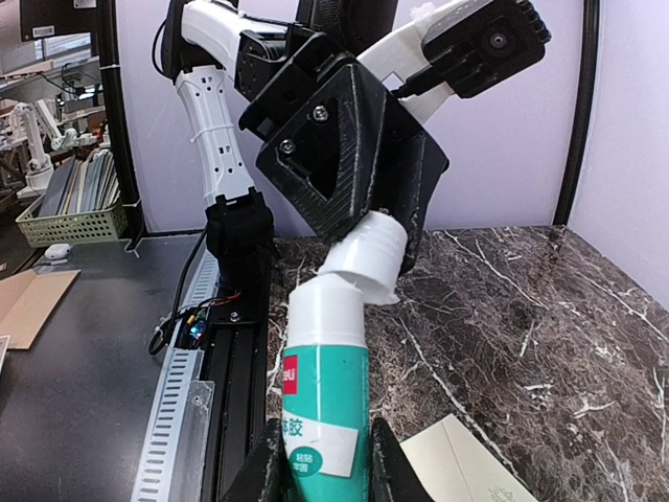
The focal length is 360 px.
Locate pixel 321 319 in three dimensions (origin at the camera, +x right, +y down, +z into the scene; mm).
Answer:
(-1, 17, 90)

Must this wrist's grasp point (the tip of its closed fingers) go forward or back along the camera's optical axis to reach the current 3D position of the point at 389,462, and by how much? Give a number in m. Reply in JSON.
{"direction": "back", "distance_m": 0.026}

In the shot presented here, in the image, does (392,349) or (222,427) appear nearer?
(222,427)

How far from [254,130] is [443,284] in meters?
0.45

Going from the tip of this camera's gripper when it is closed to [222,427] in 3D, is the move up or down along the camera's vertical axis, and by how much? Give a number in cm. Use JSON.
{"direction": "down", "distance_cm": 13.0}

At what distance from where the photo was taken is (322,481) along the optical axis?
6.6cm

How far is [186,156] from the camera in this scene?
25.55 inches

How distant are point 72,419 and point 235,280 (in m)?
0.30

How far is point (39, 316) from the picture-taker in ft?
1.48

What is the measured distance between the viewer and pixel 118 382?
36.5 cm

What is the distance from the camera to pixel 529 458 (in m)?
0.28

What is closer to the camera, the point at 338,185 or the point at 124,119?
the point at 338,185

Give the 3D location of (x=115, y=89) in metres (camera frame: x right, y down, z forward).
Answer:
(-0.390, -0.302, 0.541)

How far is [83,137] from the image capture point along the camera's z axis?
0.91m

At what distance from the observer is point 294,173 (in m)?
0.14

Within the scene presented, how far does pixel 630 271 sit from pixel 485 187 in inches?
15.20

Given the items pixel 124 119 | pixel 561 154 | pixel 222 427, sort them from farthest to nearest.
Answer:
pixel 561 154 > pixel 124 119 > pixel 222 427

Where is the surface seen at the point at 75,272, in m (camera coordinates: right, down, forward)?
(-0.471, 0.039, 0.565)

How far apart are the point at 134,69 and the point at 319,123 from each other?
1.995 feet

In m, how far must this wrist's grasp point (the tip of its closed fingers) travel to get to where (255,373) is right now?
0.33

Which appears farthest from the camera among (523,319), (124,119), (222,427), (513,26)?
(124,119)

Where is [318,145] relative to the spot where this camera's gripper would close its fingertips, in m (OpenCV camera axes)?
(-0.003, -0.098, 0.057)

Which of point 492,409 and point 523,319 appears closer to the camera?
point 492,409

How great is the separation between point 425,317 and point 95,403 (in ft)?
1.45

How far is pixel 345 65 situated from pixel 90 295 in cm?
57.3

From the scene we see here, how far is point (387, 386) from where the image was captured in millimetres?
378

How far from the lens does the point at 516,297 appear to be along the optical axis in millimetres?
512
